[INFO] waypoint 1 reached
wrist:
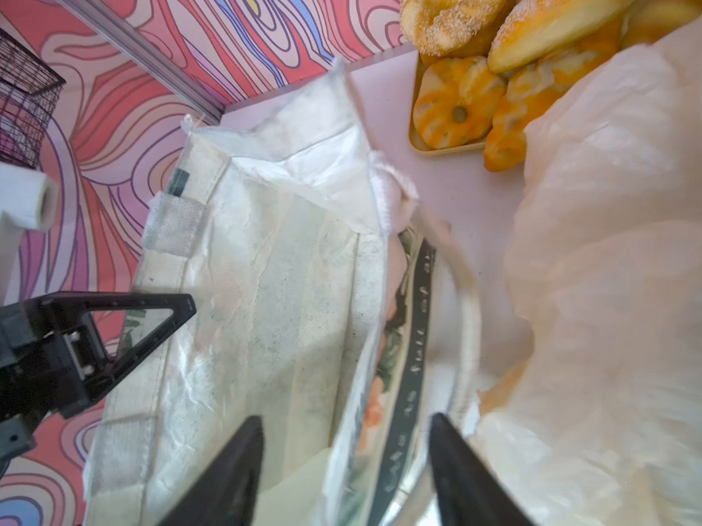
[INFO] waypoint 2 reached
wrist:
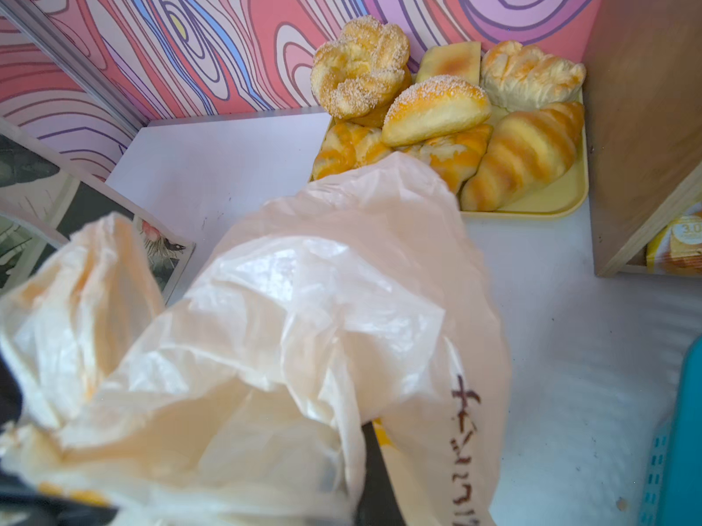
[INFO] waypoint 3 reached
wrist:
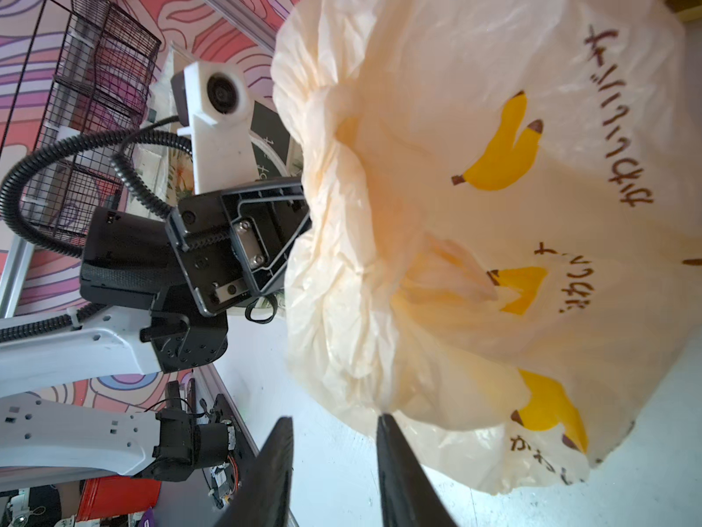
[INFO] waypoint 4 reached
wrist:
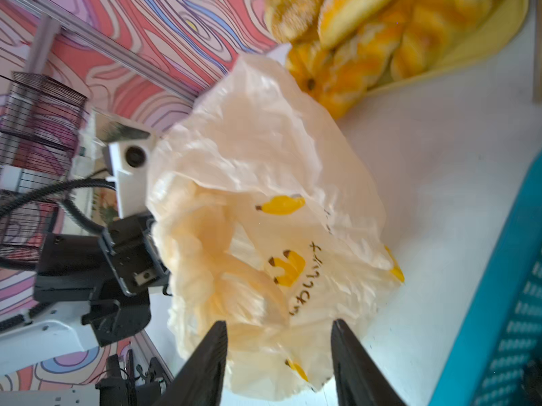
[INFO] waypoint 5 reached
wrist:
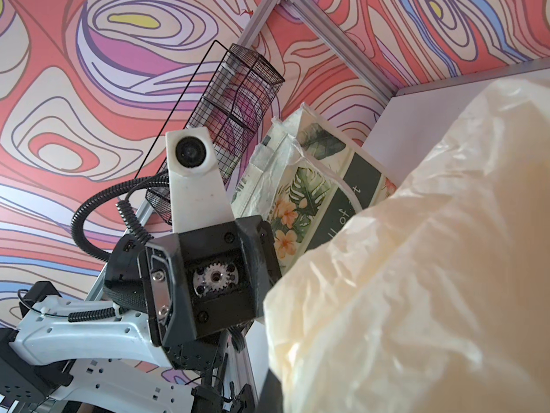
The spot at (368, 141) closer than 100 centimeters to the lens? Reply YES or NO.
YES
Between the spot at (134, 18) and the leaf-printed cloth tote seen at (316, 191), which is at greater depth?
the spot at (134, 18)
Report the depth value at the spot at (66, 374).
38.7 centimeters
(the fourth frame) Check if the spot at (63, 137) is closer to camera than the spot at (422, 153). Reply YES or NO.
NO
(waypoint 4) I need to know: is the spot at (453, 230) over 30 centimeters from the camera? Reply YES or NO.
NO
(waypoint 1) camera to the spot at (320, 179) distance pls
21.3 centimeters
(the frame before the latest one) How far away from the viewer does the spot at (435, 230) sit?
21.8 centimeters
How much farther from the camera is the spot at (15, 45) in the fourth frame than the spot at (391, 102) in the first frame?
11.5 centimeters
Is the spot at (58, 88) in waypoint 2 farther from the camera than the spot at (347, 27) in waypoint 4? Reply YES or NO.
YES
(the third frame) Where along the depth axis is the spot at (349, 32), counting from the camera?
9.9 centimeters
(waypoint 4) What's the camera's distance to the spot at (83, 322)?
28.2 centimeters
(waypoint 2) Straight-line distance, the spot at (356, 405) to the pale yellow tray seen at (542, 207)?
29.4 centimeters
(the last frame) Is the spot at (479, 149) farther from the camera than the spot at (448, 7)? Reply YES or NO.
NO
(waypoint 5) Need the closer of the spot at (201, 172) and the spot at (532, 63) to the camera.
the spot at (201, 172)
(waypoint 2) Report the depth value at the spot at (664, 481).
12.3 centimeters
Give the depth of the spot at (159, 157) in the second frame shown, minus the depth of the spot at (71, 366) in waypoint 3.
32.6 centimeters
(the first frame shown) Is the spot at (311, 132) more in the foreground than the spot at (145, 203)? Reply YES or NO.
YES
